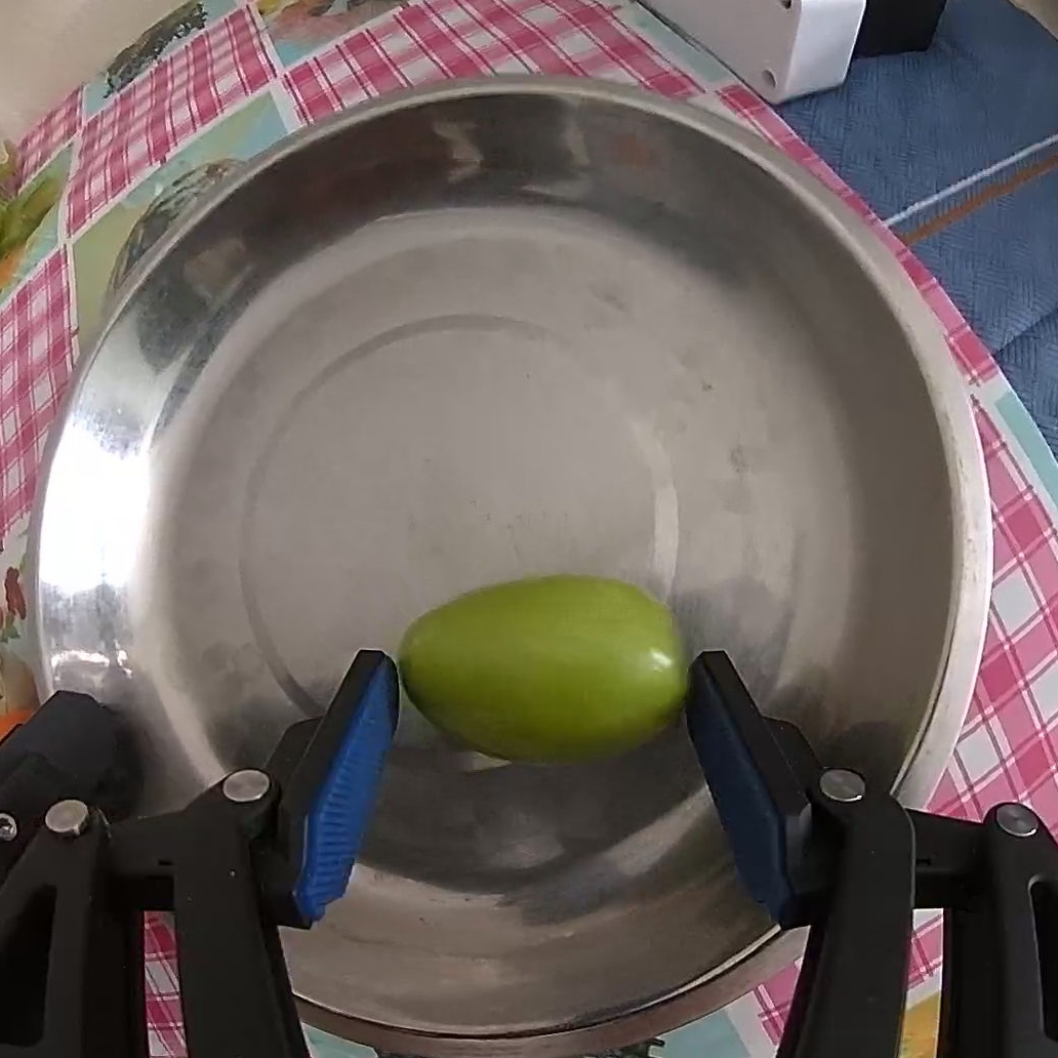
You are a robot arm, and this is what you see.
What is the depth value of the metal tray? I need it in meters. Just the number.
0.156
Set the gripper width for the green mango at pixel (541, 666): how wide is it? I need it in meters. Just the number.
0.033
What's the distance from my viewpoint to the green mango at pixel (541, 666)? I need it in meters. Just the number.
0.099
